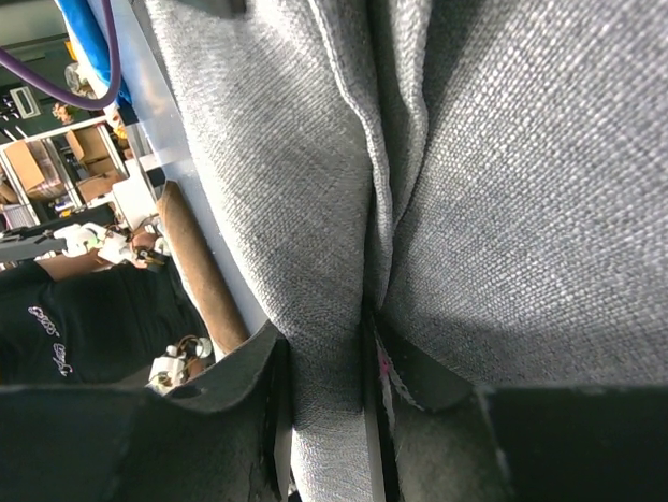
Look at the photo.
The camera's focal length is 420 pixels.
Report the depth value at the point at 130,335. (Unit: cm) No need to be exact.

91

Report the depth value at the point at 476,116. (Unit: cm) No need to be exact.

7

Report the depth value at the point at 134,274. (Unit: cm) No need to be exact.

96

